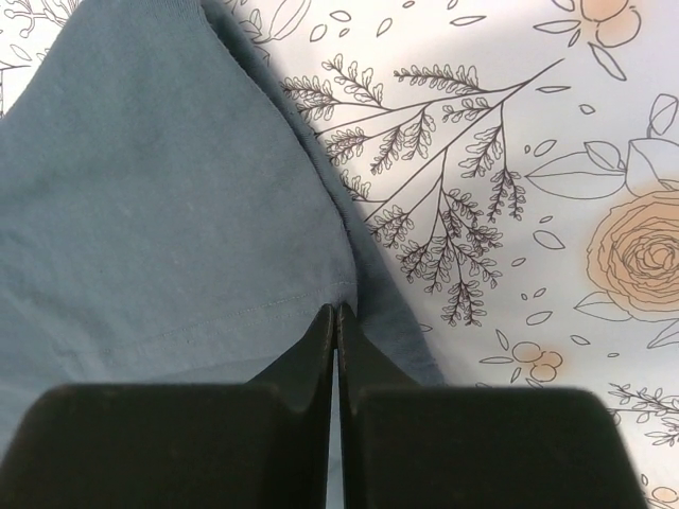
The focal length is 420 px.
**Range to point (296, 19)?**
Roughly 13.2 cm.

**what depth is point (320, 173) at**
Roughly 14.6 cm.

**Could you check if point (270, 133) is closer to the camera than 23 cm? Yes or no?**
Yes.

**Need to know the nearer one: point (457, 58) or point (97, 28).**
Point (457, 58).

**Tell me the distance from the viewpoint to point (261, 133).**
Roughly 14.5 cm.

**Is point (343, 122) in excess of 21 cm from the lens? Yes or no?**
No.

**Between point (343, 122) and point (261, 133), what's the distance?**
Roughly 2.9 cm.

